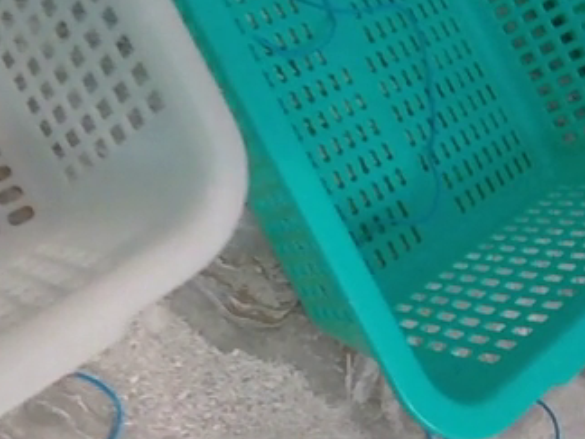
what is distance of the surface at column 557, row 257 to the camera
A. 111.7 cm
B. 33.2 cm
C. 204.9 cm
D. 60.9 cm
B. 33.2 cm
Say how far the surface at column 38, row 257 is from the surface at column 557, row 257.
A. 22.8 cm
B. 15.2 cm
A. 22.8 cm
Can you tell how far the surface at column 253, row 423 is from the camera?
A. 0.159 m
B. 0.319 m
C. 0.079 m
B. 0.319 m
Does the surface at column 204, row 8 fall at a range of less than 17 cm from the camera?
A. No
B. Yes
A. No
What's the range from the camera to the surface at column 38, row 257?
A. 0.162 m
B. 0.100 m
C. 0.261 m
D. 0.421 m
C. 0.261 m
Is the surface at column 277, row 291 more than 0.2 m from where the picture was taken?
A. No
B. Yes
B. Yes
